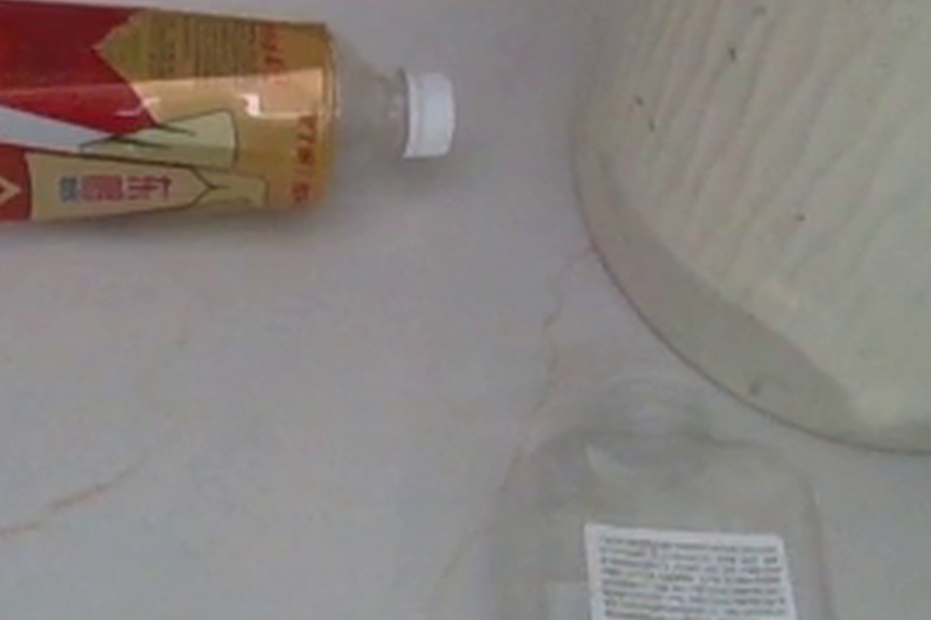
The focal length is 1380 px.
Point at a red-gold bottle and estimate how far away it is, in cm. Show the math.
Pixel: (120, 113)
Opposite edges: (178, 12), (178, 211)
Size in the image = 211 - 12 = 199 px
Physical size: about 6.6 cm
Distance from the camera = focal length * physical size / size in the image = 1380 * 6.6 / 199 = 45.8 cm
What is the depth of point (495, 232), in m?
0.508
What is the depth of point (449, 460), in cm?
44.8
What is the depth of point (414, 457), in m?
0.445
